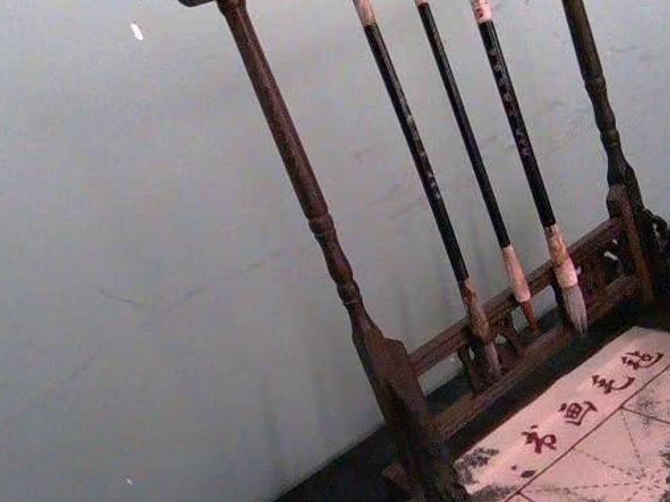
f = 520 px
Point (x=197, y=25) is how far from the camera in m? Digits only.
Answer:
0.337
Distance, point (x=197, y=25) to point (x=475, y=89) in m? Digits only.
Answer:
0.225
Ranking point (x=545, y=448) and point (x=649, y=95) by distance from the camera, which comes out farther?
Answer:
point (x=649, y=95)
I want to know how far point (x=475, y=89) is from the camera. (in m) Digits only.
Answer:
0.430
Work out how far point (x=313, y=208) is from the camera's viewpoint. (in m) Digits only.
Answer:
0.228
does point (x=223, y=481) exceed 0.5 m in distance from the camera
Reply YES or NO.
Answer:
NO.
